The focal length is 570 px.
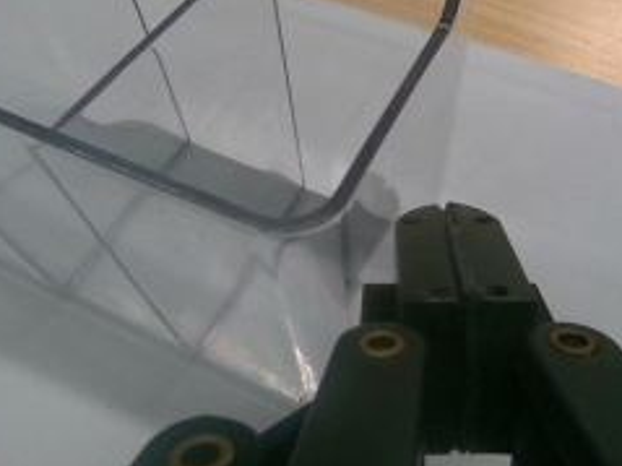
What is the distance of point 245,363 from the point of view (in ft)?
0.464

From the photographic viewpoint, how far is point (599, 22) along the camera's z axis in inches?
9.29

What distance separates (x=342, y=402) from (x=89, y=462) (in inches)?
3.93

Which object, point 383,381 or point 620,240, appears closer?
point 383,381

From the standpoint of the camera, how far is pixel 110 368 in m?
0.150

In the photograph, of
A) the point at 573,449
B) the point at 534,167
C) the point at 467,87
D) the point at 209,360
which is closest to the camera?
the point at 573,449

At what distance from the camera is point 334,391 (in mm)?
63

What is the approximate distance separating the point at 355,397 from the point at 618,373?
1.19 inches

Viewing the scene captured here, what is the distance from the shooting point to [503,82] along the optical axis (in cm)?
19.2

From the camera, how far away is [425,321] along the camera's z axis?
0.252ft

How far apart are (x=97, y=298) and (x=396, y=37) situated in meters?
0.138

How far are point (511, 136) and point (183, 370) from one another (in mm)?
121

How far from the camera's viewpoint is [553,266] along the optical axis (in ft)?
0.496

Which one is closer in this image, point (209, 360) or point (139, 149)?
point (209, 360)

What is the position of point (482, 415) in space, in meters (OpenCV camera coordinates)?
(0.024, 0.025, 0.076)

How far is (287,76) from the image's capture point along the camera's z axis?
0.205 meters

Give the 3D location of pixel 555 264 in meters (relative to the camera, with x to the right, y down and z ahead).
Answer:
(0.069, 0.009, 0.151)

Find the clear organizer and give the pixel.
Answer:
(141, 154)
